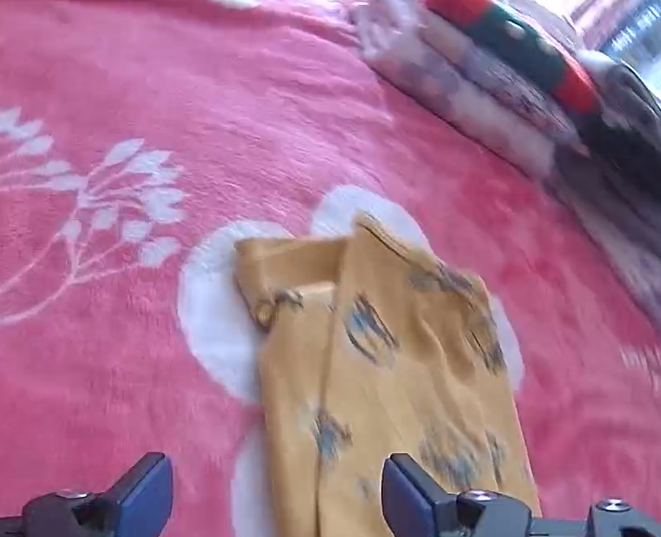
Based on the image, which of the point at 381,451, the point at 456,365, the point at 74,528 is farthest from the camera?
the point at 456,365

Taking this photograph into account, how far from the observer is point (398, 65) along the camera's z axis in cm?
49.3

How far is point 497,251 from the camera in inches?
16.63

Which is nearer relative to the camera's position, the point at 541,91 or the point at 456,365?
the point at 456,365

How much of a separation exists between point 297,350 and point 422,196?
187mm

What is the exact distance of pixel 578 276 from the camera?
0.494m

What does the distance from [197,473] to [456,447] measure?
0.135 meters

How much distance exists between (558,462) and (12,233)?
0.306 meters

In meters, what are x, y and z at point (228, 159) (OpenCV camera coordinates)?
(-0.051, -0.056, 0.303)

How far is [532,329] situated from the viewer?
15.34 inches

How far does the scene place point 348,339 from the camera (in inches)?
10.74

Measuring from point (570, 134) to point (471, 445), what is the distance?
0.368 metres

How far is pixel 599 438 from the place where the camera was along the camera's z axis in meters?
0.367

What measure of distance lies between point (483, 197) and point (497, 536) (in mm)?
397

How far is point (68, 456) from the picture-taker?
168mm

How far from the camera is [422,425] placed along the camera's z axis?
269 millimetres

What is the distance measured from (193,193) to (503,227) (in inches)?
10.38

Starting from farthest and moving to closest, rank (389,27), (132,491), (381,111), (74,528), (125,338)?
(389,27), (381,111), (125,338), (132,491), (74,528)

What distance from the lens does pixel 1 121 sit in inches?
9.08

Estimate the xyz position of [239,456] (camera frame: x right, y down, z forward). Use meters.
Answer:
(-0.032, 0.067, 0.206)

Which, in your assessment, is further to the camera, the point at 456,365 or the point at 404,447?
the point at 456,365

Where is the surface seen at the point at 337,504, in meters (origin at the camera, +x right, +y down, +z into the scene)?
(0.003, 0.087, 0.214)

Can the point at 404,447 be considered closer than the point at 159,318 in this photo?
No
